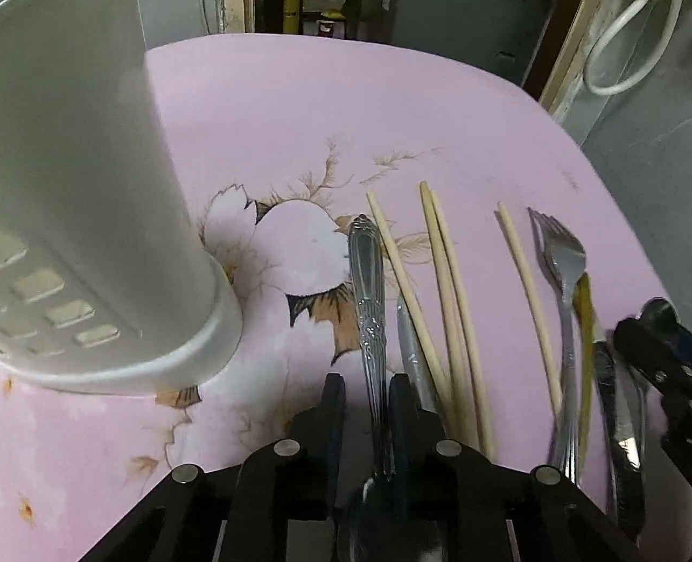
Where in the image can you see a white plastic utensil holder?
[63, 197]

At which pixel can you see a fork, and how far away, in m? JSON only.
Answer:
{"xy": [562, 261], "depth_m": 0.147}

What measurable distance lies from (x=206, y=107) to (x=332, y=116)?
0.095 metres

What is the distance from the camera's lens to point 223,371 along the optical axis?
117 millimetres

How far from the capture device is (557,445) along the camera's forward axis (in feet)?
0.348

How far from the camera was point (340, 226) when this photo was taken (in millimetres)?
156

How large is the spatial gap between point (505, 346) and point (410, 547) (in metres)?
0.091

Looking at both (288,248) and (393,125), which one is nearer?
(288,248)

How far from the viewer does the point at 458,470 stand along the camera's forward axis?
6.6 cm

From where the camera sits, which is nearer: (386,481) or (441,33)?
(386,481)

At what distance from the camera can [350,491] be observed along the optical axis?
0.322 ft

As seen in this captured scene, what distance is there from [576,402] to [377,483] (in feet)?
0.316

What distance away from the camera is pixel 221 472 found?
0.071 metres

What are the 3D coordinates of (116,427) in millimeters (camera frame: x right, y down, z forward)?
(-92, 56, 98)

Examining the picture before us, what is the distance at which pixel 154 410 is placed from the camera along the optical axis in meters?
0.105

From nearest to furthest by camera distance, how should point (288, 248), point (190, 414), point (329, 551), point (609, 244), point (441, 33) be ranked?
point (329, 551), point (190, 414), point (288, 248), point (609, 244), point (441, 33)

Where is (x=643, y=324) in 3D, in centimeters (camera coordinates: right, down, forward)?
(14.3, 1.8, 11.1)

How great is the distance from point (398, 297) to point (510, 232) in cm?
7.9

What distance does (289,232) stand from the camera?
0.152 metres

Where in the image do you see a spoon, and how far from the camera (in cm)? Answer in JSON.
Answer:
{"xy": [368, 283], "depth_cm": 13.9}
